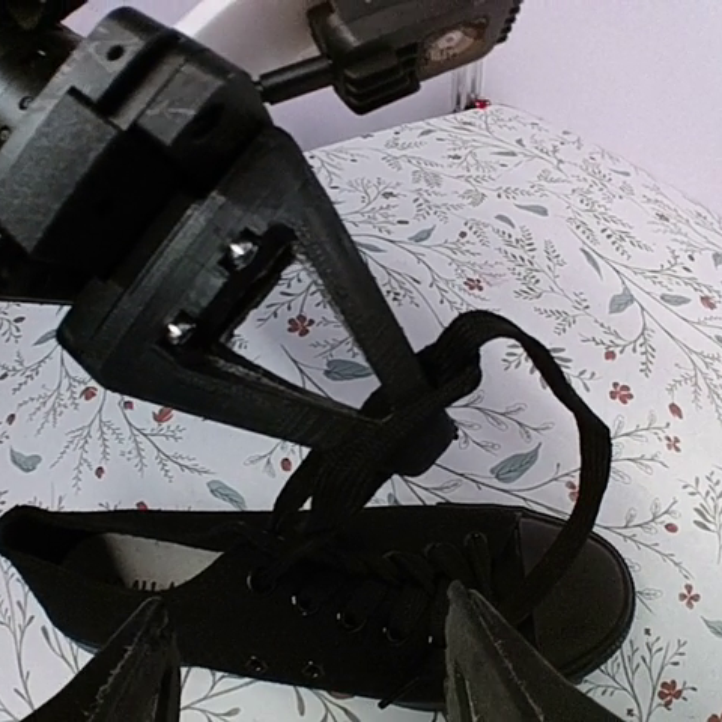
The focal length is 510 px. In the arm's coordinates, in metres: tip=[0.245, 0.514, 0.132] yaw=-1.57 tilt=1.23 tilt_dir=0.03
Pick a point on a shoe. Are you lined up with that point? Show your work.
Shoe: at (348, 620)
Going straight down, the gripper lands at: (332, 680)
Error right in the picture: about 0.006 m
Error up in the picture: about 0.019 m
Picture right, in the arm's axes = (cos(yaw), sin(yaw)) = (cos(-1.57), sin(-1.57)) = (0.001, -1.000)
Picture up, in the arm's axes = (-sin(yaw), cos(yaw)) = (1.000, 0.001)
Move = error right * picture right + error up * picture up = 0.006 * (0.001, -1.000) + 0.019 * (1.000, 0.001) = (0.019, -0.006) m
Target = tip + move = (0.245, 0.514) + (0.019, -0.006) = (0.264, 0.508) m
Distance to move = sqrt(0.019^2 + (-0.006)^2) = 0.01992 m
Lined up (within 0.02 m)? 0.01992 < 0.02, so yes
